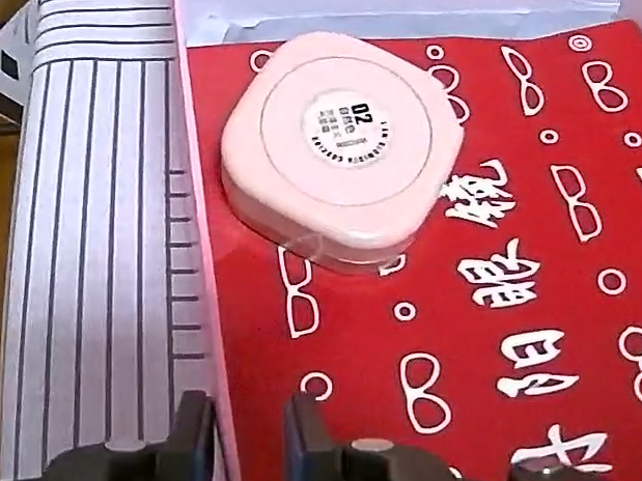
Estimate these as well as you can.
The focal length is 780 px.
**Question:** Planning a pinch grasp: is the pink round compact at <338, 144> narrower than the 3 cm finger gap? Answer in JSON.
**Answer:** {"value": false}

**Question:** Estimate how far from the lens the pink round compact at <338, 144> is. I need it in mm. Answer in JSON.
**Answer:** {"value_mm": 251}

